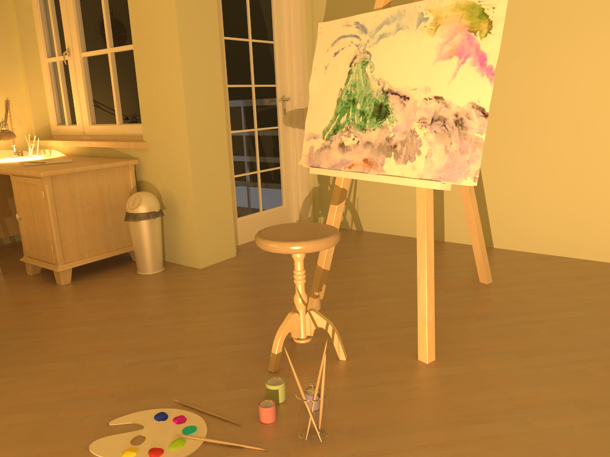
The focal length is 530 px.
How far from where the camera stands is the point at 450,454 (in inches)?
63.2

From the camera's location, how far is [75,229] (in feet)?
11.1

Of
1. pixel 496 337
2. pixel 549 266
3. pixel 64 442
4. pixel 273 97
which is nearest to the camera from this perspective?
pixel 64 442

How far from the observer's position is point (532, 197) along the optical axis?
3.50 m

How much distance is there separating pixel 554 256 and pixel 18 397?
314cm

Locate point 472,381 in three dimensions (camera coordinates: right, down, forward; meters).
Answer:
(0.63, 0.58, 2.00)

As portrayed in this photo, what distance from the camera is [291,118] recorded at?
14.4 ft

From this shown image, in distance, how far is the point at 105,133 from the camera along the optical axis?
161 inches

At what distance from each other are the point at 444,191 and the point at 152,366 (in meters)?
2.48

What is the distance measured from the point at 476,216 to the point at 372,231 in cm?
151

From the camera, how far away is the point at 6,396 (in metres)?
2.04

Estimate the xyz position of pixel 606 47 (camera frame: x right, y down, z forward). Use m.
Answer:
(1.75, -1.05, 3.07)

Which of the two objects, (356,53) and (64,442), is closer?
(64,442)

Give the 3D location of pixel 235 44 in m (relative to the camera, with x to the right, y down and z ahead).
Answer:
(-0.51, -1.34, 3.85)

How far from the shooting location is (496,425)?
174cm

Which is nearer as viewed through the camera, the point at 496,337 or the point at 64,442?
the point at 64,442

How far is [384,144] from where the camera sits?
89.2 inches

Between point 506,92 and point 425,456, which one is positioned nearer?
point 425,456

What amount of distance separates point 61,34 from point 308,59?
1.98m

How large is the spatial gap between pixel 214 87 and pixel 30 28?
2.03 m

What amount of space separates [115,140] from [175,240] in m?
0.97

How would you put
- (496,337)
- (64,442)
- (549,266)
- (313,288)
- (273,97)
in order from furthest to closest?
(273,97)
(549,266)
(313,288)
(496,337)
(64,442)

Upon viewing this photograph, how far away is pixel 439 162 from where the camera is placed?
6.69 ft
